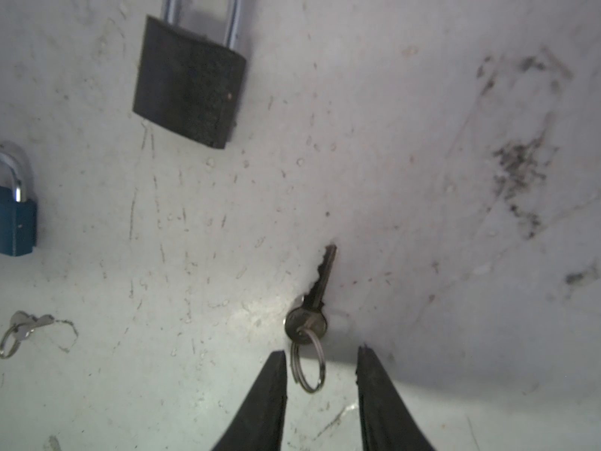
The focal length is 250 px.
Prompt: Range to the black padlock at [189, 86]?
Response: Somewhere near 3.1 inches.

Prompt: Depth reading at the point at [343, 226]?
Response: Maybe 3.4 inches.

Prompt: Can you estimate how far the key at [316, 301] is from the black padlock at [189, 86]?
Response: I'd say 3.1 inches.

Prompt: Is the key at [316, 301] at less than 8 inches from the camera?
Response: yes

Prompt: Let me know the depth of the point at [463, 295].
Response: Looks like 3.2 inches.

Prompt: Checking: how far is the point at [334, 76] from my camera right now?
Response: It's 3.0 inches away.

